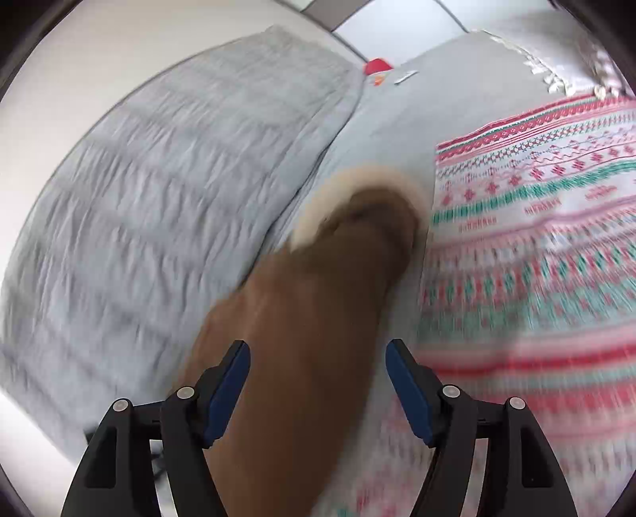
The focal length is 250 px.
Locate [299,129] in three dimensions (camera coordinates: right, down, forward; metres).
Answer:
(-0.052, -0.381, 0.562)

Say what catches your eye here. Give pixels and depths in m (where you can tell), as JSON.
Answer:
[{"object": "coat", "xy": [310, 318]}, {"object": "quilted grey duvet", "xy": [159, 199], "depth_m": 0.375}]

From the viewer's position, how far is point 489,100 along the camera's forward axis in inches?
8.63

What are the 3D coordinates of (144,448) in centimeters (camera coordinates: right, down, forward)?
(-6.2, 6.2, 5.3)

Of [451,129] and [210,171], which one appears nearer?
[451,129]

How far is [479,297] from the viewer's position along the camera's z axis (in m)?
0.152

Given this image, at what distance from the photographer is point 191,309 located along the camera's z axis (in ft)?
1.218

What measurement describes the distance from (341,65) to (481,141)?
0.943 m

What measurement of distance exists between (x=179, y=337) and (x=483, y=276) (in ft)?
1.376

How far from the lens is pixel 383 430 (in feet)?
0.505

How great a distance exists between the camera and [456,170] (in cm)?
22.2

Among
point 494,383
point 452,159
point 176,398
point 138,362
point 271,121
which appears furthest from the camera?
point 271,121

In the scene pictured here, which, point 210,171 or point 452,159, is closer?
point 452,159

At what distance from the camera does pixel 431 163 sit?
0.260 meters

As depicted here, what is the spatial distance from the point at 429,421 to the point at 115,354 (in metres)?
0.444

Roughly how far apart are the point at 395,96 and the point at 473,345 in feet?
2.030

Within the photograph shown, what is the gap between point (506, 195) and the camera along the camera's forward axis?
0.161m

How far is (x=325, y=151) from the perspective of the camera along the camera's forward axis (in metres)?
0.586
